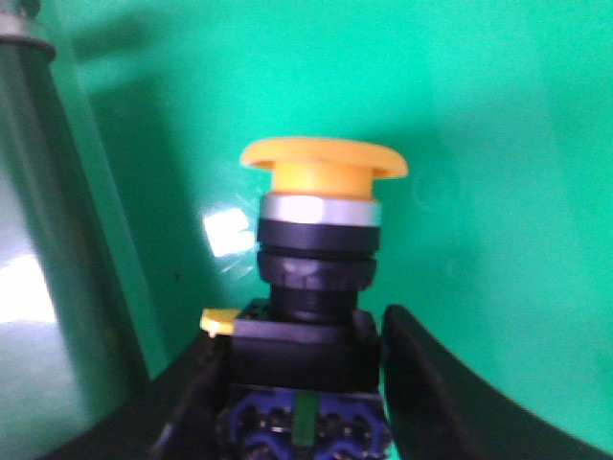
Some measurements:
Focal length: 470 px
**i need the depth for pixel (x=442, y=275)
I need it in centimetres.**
16.5 centimetres

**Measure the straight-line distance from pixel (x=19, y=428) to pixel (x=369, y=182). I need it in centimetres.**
9.2 centimetres

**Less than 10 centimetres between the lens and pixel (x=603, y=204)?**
No

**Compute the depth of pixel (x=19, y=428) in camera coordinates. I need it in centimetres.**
10.2 centimetres

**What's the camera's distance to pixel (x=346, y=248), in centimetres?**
9.5 centimetres

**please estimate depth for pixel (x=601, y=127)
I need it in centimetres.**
16.3 centimetres

